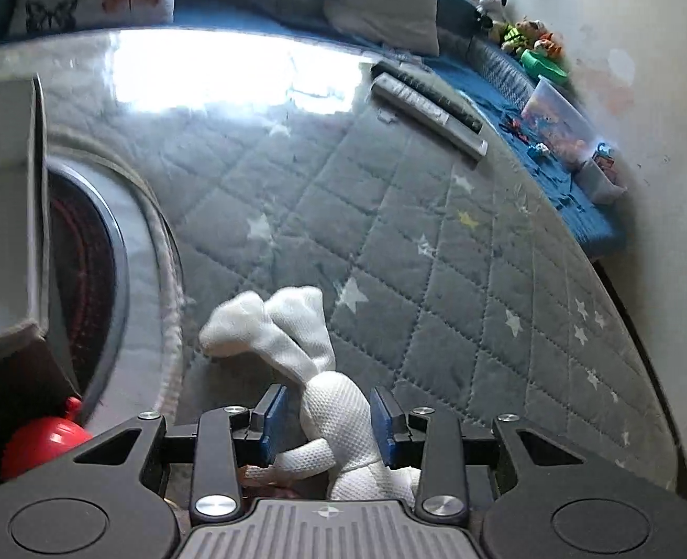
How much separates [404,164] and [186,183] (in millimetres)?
205

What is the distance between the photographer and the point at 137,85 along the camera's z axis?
11.29 inches

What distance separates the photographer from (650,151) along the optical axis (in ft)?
4.315

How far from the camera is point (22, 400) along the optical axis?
0.111m

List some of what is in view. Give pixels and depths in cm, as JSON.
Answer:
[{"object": "grey quilted table cover", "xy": [432, 245], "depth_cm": 30.6}, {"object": "red ball", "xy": [45, 443], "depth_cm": 10.1}, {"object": "white cloth rabbit doll", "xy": [332, 413], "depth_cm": 16.2}]

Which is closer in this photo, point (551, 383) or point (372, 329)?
point (372, 329)

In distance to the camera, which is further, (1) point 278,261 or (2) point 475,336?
(2) point 475,336

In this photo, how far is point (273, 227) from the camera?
0.828ft

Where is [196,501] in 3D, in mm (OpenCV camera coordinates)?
(-27, 40, 59)

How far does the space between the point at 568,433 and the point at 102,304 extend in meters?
0.338

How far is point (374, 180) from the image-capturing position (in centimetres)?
32.5

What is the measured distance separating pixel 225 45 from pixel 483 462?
465mm

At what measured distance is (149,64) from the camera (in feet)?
1.020

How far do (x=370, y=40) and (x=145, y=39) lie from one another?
1.411m

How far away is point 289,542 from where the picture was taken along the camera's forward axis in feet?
0.160

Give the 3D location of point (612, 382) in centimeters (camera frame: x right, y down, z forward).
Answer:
(27.4, 10.0, 31.7)

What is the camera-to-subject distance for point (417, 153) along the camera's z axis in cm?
38.2

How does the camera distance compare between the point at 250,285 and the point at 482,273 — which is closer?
the point at 250,285
